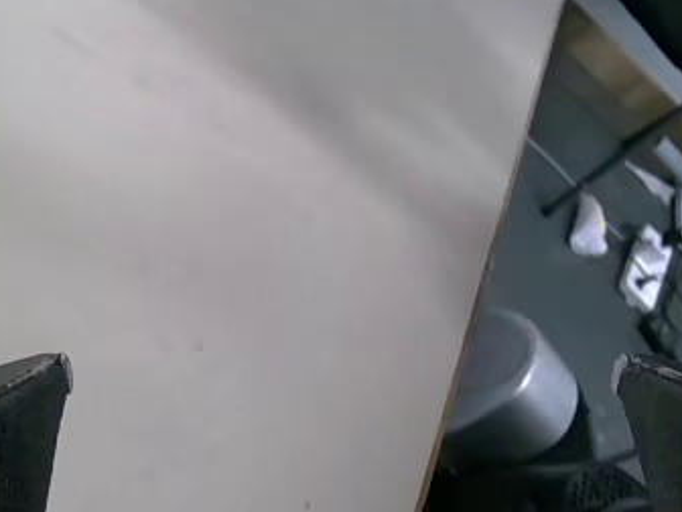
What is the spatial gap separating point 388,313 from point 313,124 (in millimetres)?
56

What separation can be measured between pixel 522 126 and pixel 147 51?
14.5cm

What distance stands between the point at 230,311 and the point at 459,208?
95 millimetres

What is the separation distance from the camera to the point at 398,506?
0.167m

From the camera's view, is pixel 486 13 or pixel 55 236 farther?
pixel 486 13

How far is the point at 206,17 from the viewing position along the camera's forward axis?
0.211 meters

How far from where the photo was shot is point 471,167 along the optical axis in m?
0.252

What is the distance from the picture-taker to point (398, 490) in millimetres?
169

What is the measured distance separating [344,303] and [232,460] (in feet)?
0.174

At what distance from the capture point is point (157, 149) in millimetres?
176

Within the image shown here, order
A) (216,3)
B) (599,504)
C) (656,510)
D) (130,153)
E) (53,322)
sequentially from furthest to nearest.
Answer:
(599,504)
(216,3)
(130,153)
(53,322)
(656,510)

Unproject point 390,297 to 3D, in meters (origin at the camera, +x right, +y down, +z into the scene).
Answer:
(0.012, 0.010, 0.199)

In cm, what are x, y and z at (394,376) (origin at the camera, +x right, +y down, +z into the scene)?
(1.2, 2.8, 18.6)

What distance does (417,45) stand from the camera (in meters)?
0.269

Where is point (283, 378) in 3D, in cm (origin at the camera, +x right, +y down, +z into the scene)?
(-1.2, 2.6, 16.5)

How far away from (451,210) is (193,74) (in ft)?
0.273

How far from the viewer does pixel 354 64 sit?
0.241 m

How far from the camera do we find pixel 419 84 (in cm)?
25.8

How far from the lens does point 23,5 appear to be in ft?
0.570

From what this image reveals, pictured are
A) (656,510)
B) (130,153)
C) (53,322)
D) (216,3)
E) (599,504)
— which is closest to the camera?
(656,510)

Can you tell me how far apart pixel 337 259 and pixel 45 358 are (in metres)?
0.107

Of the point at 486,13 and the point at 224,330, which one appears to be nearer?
the point at 224,330

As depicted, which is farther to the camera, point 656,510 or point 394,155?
point 394,155
